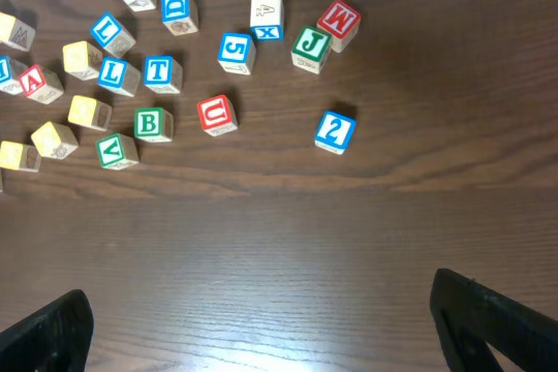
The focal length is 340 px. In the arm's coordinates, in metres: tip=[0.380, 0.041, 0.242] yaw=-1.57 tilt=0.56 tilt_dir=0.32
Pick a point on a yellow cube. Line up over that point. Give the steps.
Yellow cube: pixel (53, 138)
Going straight down, the gripper lands at: (296, 244)
Offset right in the image ≈ -0.264 m
Offset up in the image ≈ 0.111 m
Image right, in the arm's axes = (cos(yaw), sin(yaw)) = (cos(-1.57), sin(-1.57)) = (0.001, -1.000)
Image up, in the arm's axes = (-sin(yaw), cos(yaw)) = (1.000, 0.001)
Move = offset right * image right + offset up * image up = -0.264 * (0.001, -1.000) + 0.111 * (1.000, 0.001) = (0.111, 0.264) m
New position = tip + move = (0.380, 0.041) + (0.111, 0.264) = (0.491, 0.305) m
Length of the move = sqrt(0.111^2 + 0.264^2) = 0.286 m
Lined up to begin with (within 0.02 m)? 0.286 >= 0.02, so no
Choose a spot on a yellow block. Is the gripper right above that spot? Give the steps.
Yellow block: pixel (9, 158)
Going straight down, the gripper lands at: (296, 244)
Offset right in the image ≈ -0.321 m
Offset up in the image ≈ 0.090 m
Image right, in the arm's axes = (cos(yaw), sin(yaw)) = (cos(-1.57), sin(-1.57)) = (0.001, -1.000)
Image up, in the arm's axes = (-sin(yaw), cos(yaw)) = (1.000, 0.001)
Move = offset right * image right + offset up * image up = -0.321 * (0.001, -1.000) + 0.090 * (1.000, 0.001) = (0.090, 0.321) m
New position = tip + move = (0.380, 0.041) + (0.090, 0.321) = (0.470, 0.362) m
Length of the move = sqrt(0.090^2 + 0.321^2) = 0.333 m
Lined up (within 0.02 m)? 0.333 >= 0.02, so no
